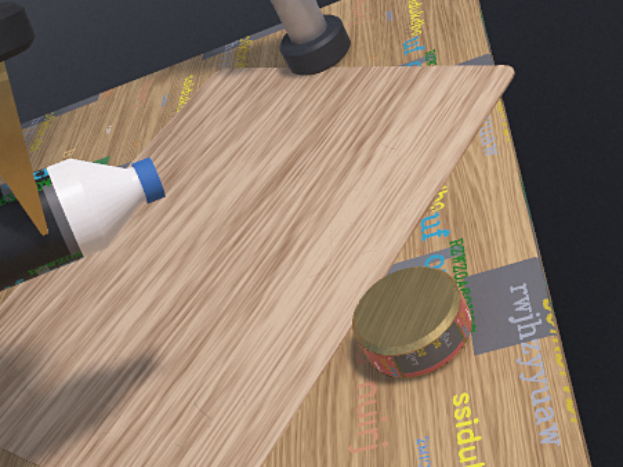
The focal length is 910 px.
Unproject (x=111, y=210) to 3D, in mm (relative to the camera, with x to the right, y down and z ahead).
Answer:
(-133, -15, 604)

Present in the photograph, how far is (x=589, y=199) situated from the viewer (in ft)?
6.48

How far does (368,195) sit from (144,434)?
290mm

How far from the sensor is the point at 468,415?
61.7 centimetres

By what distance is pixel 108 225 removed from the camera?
0.60 m

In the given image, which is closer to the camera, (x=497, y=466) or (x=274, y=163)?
(x=497, y=466)

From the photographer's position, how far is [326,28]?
3.404 feet

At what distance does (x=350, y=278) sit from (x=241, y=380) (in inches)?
4.90

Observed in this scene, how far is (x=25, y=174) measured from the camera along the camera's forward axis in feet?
1.82

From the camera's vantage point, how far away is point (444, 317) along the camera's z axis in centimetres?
64.2

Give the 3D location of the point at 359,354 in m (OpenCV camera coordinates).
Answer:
(0.037, 0.093, 0.701)

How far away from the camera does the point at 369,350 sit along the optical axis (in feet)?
2.15

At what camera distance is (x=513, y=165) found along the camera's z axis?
2.576ft

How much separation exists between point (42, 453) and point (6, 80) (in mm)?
373

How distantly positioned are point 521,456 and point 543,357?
0.258 ft
